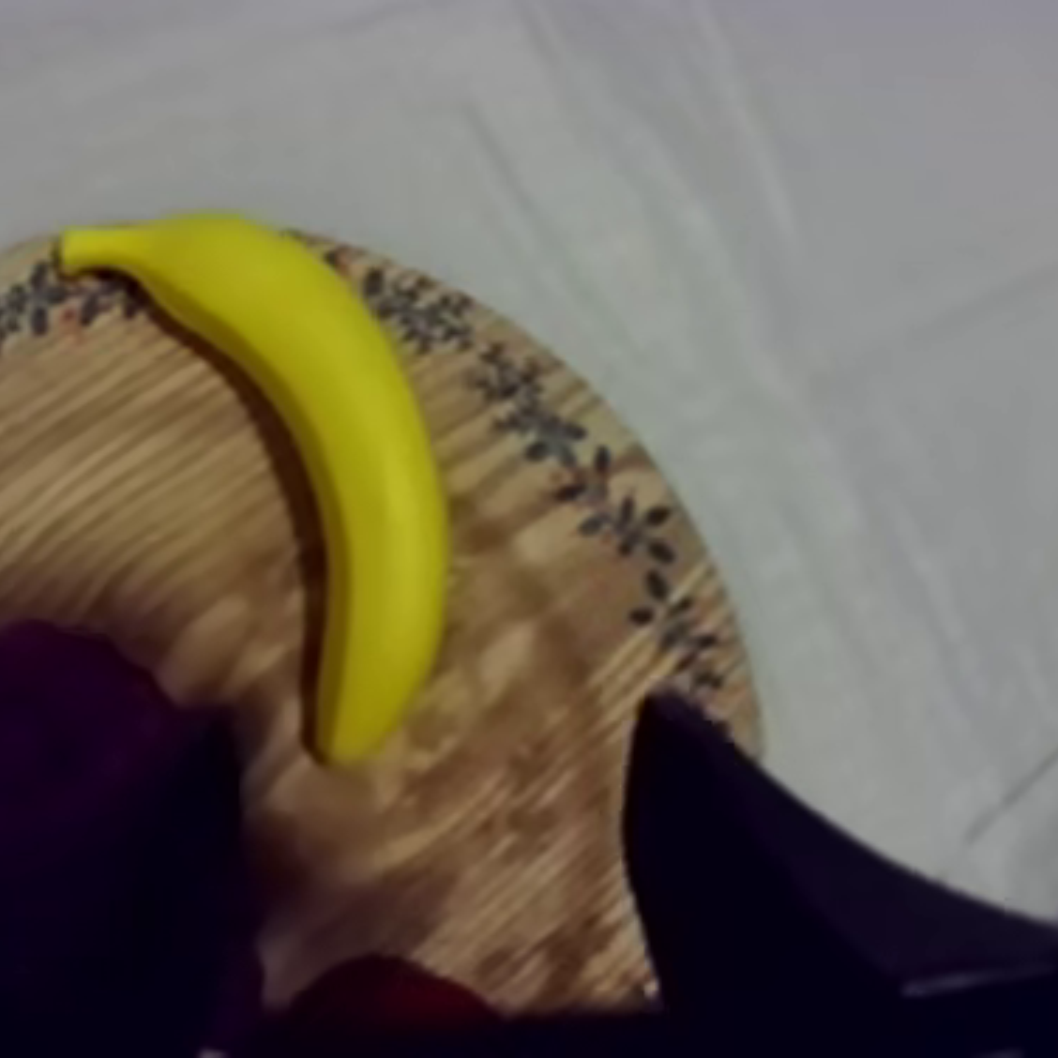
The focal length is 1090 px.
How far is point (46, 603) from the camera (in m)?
0.274
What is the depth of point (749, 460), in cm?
34.9
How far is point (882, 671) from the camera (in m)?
0.343
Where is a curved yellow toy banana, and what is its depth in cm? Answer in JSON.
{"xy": [232, 277], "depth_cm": 27.1}
